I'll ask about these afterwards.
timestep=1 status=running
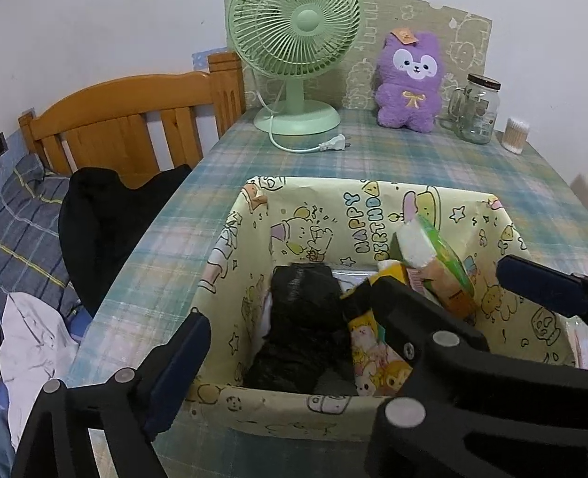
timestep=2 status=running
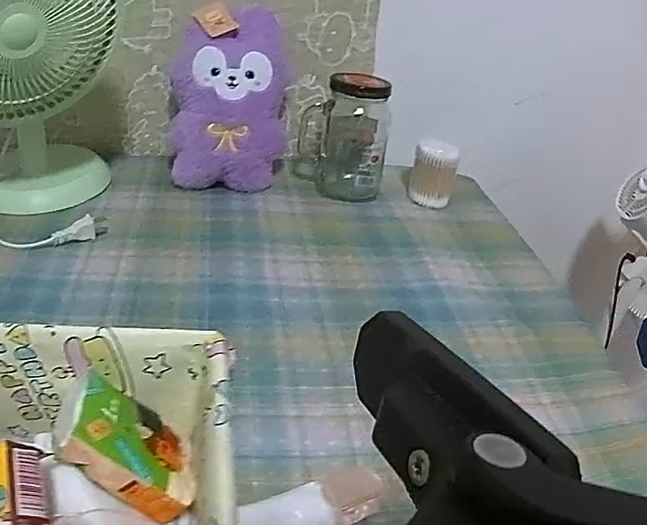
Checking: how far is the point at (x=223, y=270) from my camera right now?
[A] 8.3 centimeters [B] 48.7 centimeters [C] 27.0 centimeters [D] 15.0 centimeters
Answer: [B]
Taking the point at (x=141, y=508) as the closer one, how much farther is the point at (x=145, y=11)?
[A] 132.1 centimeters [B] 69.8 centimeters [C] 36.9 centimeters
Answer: [C]
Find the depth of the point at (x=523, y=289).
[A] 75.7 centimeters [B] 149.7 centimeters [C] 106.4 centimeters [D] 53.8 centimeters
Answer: [D]
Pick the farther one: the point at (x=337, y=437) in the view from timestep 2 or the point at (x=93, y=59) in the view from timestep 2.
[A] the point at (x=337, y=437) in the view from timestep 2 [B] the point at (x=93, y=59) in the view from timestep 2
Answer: [B]
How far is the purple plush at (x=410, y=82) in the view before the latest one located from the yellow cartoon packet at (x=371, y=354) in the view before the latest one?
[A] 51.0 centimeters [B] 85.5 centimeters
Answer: [A]
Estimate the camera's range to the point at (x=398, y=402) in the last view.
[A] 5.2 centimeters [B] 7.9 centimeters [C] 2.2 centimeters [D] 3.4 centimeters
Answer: [B]
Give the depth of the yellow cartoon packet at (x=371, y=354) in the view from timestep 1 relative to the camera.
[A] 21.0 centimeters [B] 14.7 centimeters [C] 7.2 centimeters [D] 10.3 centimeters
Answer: [B]
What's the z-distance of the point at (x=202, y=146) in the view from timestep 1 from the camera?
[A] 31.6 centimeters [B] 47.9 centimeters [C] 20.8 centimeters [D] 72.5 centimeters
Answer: [D]
